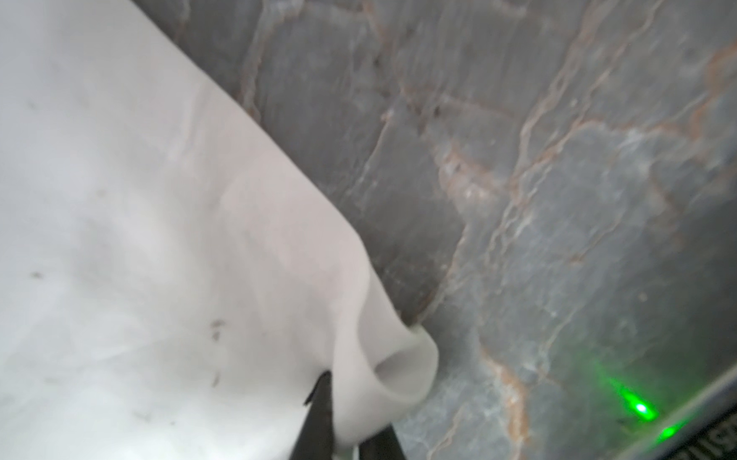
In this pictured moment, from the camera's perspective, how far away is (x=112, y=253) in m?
0.073

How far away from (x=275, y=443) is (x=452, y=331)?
0.070m

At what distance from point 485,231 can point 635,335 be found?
0.198 ft

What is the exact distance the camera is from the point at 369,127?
0.252 ft

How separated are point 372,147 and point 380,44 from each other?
24 mm

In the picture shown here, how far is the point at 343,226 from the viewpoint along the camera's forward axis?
0.272 feet

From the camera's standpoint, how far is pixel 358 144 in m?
0.078

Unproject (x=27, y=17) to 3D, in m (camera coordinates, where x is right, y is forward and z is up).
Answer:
(-0.083, 0.063, 0.049)

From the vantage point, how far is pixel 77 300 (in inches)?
2.93

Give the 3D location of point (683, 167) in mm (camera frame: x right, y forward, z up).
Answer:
(86, 83, 16)

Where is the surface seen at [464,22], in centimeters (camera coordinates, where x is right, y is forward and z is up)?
(2.4, 7.2, 4.9)

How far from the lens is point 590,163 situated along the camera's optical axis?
0.082 m

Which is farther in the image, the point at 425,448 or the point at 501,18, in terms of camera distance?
the point at 425,448

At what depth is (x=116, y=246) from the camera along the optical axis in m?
0.073

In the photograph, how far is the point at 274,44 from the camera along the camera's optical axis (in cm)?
7.1

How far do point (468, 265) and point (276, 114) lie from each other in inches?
2.71

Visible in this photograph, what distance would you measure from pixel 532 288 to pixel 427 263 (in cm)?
3.4

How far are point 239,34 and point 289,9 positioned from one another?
0.014m

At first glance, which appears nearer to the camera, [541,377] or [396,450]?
[396,450]

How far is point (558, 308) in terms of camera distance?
0.093 m

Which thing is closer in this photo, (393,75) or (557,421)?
(393,75)
